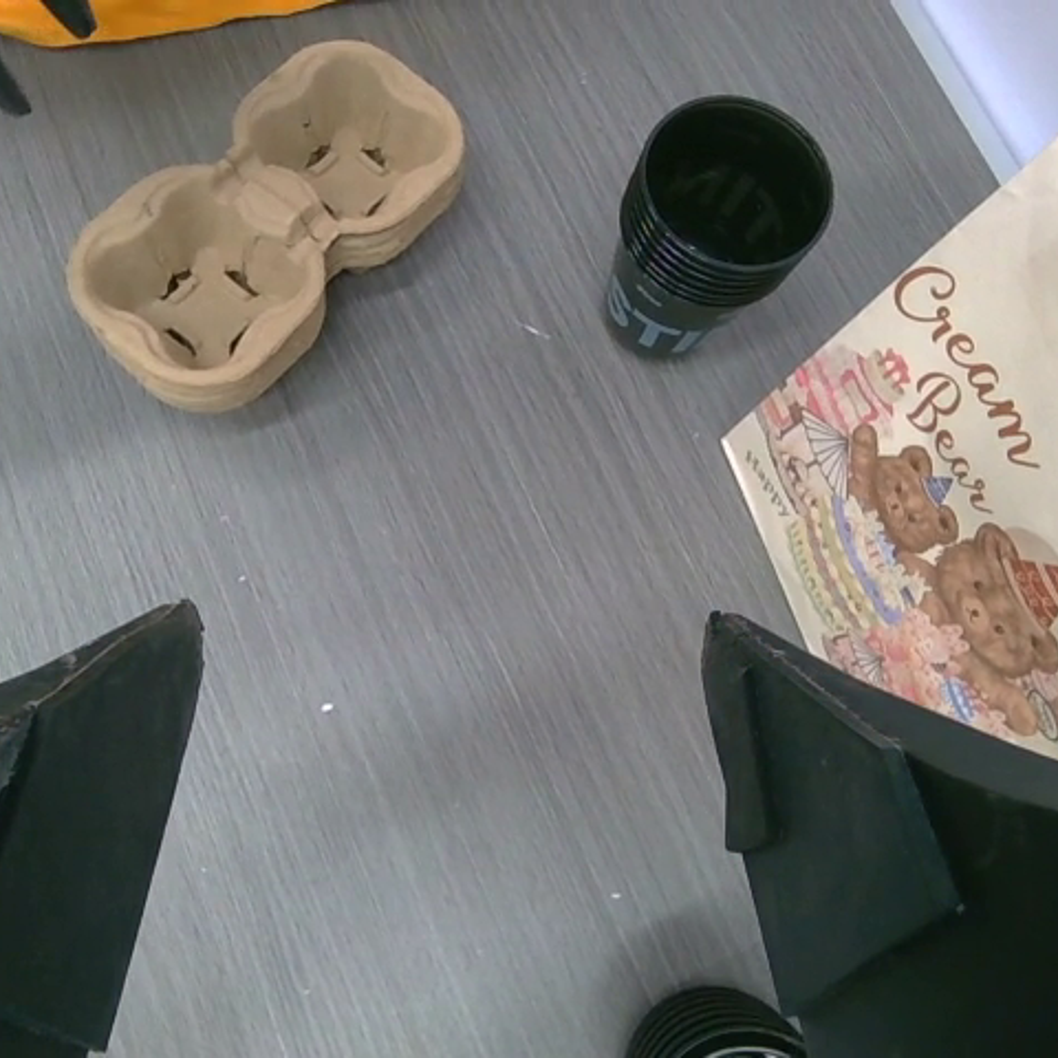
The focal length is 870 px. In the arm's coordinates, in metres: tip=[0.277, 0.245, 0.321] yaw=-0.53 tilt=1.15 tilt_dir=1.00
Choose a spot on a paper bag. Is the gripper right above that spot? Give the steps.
Paper bag: at (953, 474)
Where the gripper would land: (401, 722)
Gap right in the picture ≈ 0.206 m
Gap up in the picture ≈ 0.086 m
Picture right, in the arm's axes = (cos(yaw), sin(yaw)) = (cos(-0.53), sin(-0.53)) = (0.863, -0.506)
Picture up, in the arm's axes = (-sin(yaw), cos(yaw)) = (0.506, 0.863)
Move = gap right · picture right + gap up · picture up = 0.206 · (0.863, -0.506) + 0.086 · (0.506, 0.863) = (0.221, -0.030) m
Goal = tip + move = (0.277, 0.245) + (0.221, -0.030) = (0.498, 0.215) m
Length of the move = √(0.221² + (-0.030)²) = 0.223 m
Lined up (within 0.02 m)? 0.223 ≥ 0.02, so no
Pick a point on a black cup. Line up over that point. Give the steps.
Black cup: at (728, 203)
Where the gripper would land: (401, 722)
Gap right in the picture ≈ 0.162 m
Gap up in the picture ≈ 0.260 m
Picture right, in the arm's axes = (cos(yaw), sin(yaw)) = (cos(-0.53), sin(-0.53)) = (0.863, -0.506)
Picture up, in the arm's axes = (-sin(yaw), cos(yaw)) = (0.506, 0.863)
Move = gap right · picture right + gap up · picture up = 0.162 · (0.863, -0.506) + 0.260 · (0.506, 0.863) = (0.271, 0.142) m
Goal = tip + move = (0.277, 0.245) + (0.271, 0.142) = (0.548, 0.387) m
Length of the move = √(0.271² + 0.142²) = 0.306 m
Lined up to begin with (within 0.02 m)? 0.306 ≥ 0.02, so no
